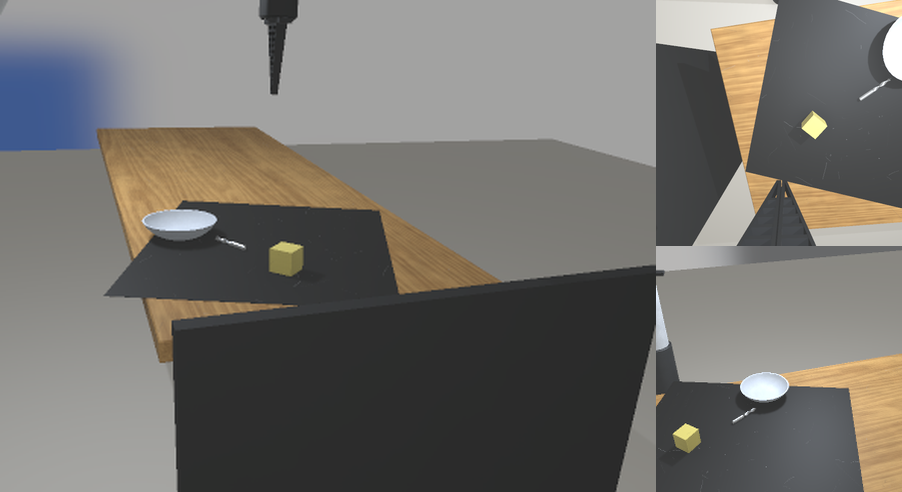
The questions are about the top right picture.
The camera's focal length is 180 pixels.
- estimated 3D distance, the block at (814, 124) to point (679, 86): 433 mm
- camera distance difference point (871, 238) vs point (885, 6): 1061 mm
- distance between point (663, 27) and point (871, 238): 2001 mm
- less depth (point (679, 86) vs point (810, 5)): point (810, 5)
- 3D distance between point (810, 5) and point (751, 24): 118 mm
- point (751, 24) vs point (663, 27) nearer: point (751, 24)
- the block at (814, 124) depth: 374 mm
